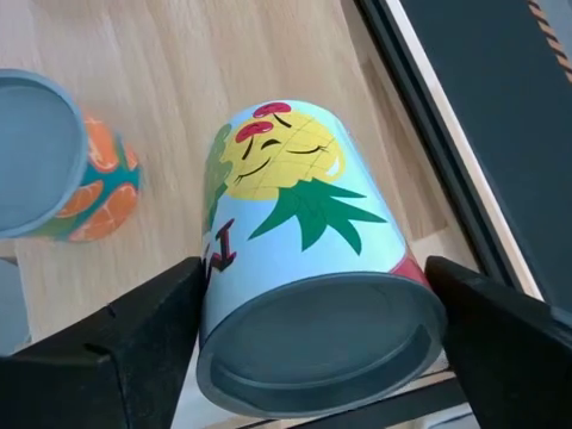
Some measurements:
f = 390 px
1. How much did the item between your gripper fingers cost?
I can't tell its price from this photo.
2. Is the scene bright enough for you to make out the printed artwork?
Yes, the lighting is bright enough to see the printed artwork clearly.
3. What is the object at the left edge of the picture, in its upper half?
A can-shaped container with a grey end
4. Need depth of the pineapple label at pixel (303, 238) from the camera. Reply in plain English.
0.086m.
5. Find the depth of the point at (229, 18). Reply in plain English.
About 0.216m.
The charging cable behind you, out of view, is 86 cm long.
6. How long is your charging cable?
The charging cable is 86 cm long.
